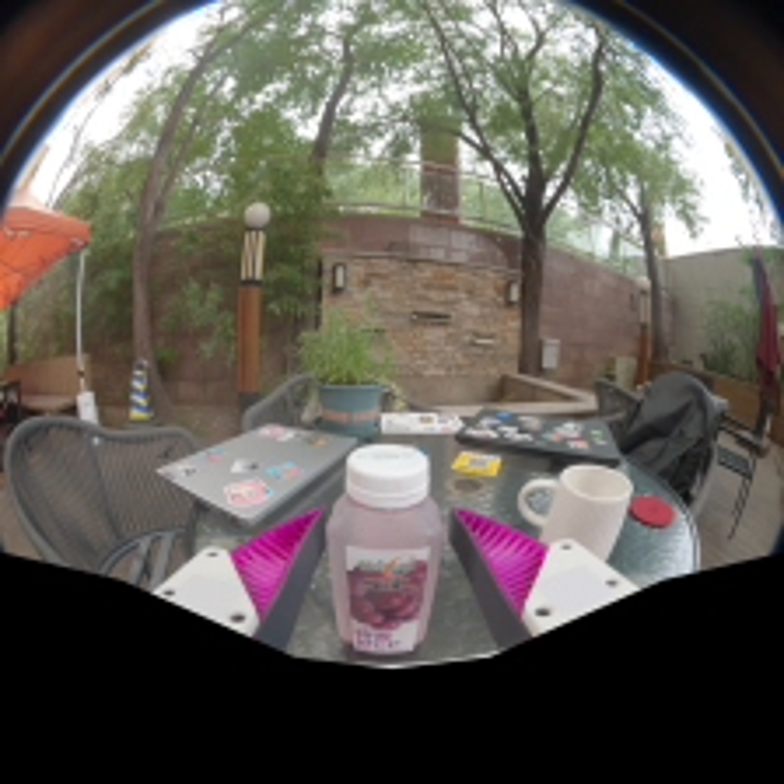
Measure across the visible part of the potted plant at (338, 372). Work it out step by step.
Real size ≈ 16.8 cm
Edges: (309, 372), (386, 372)
Size in pixels = 386 - 309 = 77 px
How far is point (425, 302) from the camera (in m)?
3.494
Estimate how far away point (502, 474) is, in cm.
48.7
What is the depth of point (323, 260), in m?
3.178
